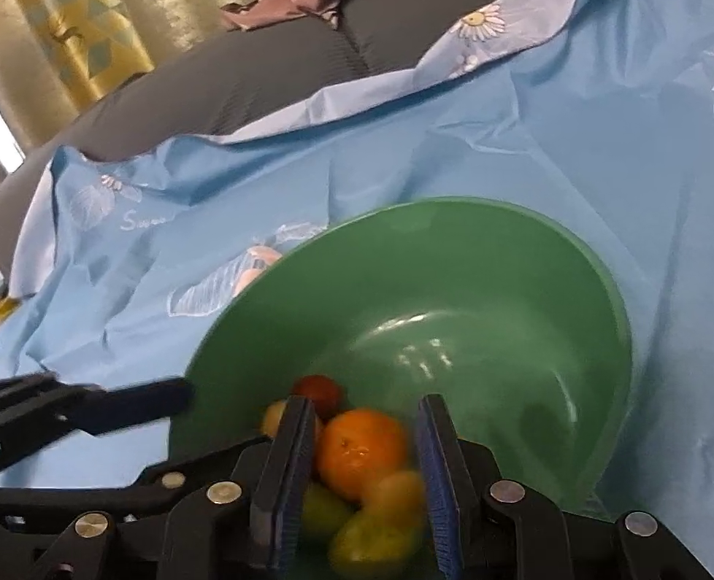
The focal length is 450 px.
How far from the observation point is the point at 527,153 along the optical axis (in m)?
0.39

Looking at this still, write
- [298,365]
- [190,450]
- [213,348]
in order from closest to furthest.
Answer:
[190,450], [213,348], [298,365]

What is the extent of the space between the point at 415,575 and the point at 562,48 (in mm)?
533

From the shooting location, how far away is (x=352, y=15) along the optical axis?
54.5 cm

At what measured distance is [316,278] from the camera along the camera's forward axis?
10.47 inches

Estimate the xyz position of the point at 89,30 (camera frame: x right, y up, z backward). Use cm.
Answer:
(-65.0, 62.5, -81.0)

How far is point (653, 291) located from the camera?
0.23 m

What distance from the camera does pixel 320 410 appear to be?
0.811 ft

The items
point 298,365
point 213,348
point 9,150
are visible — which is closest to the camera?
point 213,348

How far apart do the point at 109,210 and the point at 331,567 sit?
627 mm

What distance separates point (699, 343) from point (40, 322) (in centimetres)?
73.6

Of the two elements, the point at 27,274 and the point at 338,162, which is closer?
the point at 338,162

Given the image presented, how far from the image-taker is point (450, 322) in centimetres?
26.0

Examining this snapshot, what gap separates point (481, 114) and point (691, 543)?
0.42m

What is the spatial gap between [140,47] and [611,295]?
46.01 inches

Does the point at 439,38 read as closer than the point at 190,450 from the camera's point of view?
No

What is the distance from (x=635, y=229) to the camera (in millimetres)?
273

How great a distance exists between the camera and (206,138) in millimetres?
566

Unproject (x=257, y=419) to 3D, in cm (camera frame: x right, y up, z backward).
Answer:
(-5.8, -7.5, -24.7)

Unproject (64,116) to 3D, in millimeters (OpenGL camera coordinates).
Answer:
(-779, 460, -947)

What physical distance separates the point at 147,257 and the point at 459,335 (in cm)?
42.1

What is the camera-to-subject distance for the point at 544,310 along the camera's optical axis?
8.45 inches
